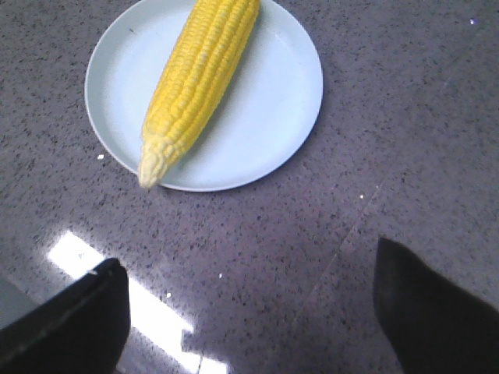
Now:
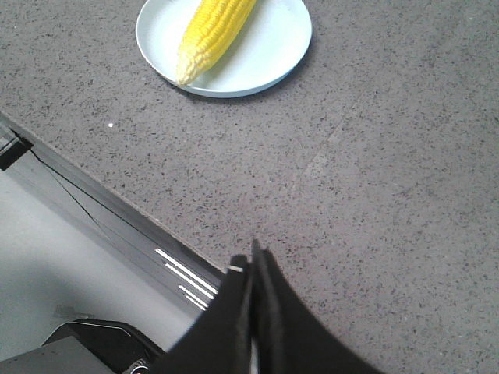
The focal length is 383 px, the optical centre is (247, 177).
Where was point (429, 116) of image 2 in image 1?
[472, 210]
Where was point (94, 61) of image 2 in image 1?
[35, 129]
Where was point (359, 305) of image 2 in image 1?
out of view
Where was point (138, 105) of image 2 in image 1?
[95, 198]
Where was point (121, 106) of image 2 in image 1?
[72, 200]
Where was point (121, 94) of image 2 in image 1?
[72, 182]
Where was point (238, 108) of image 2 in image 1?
[224, 200]
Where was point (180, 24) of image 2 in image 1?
[149, 68]
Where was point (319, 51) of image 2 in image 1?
[331, 110]
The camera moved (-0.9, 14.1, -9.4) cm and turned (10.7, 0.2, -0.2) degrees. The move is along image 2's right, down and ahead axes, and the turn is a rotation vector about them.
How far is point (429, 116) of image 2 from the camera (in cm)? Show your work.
Same point in image 1: (472, 210)
Lens distortion: small
Without the rotation = (472, 210) rotated by (-10.7, -0.2, 0.2) degrees = (478, 285)
Shift in y = 285 - 116 = 169 px
Pixels from centre = 285 - 177 = 108 px
Depth = (focal length * move down - pixels from centre * move ahead) / shift = (383 * 14.1 - 108 * (-9.4)) / 169 = (5400.3 - (-1015.2)) / 169 = 6415.5 / 169 = 38.0 cm
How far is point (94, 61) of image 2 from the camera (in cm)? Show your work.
Same point in image 1: (35, 129)
Lens distortion: small
Without the rotation = (35, 129) rotated by (-10.7, -0.2, 0.2) degrees = (35, 200)
Shift in y = 200 - 61 = 139 px
Pixels from centre = 200 - 177 = 23 px
Depth = (focal length * move down - pixels from centre * move ahead) / shift = (383 * 14.1 - 23 * (-9.4)) / 139 = (5400.3 - (-216.2)) / 139 = 5616.5 / 139 = 40.4 cm
